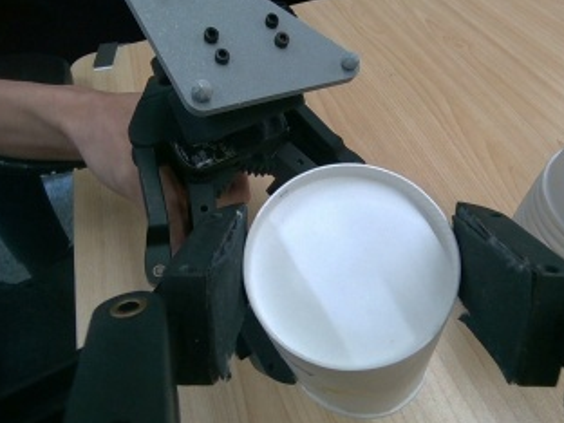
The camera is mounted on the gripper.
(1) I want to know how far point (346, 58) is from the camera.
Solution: 131 mm
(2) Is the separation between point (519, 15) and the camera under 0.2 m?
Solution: no
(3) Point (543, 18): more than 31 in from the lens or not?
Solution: no
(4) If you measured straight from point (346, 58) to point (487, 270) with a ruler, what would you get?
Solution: 85 mm
